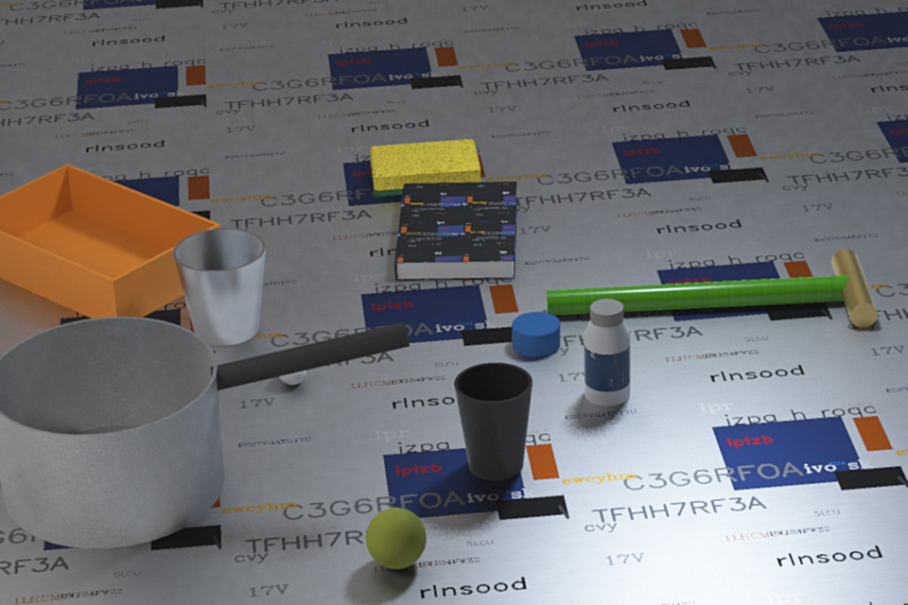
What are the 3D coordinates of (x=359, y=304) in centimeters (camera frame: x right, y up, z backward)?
(-9.3, -0.2, -252.3)

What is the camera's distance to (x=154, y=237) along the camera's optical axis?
8.668 ft

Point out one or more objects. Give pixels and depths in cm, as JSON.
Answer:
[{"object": "cup", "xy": [222, 283], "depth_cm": 241.7}, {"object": "pot", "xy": [125, 393], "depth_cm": 232.0}]

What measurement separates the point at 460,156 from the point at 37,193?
0.452m

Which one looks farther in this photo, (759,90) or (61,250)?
(759,90)

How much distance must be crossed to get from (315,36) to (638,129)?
476 millimetres

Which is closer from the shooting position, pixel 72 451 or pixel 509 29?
pixel 72 451

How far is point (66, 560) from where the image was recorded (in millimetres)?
2158

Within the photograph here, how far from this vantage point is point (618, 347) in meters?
2.312

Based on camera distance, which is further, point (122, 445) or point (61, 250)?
point (61, 250)

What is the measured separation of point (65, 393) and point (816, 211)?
0.831m

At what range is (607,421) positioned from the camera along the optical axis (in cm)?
231.8

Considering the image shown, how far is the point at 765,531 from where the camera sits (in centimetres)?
215.6

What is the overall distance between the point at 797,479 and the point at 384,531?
379 mm

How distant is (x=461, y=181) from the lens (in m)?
2.725

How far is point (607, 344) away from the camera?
2.309m

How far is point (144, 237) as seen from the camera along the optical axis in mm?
2654

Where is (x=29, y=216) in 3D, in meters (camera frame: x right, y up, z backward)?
(-0.445, 0.091, -2.674)
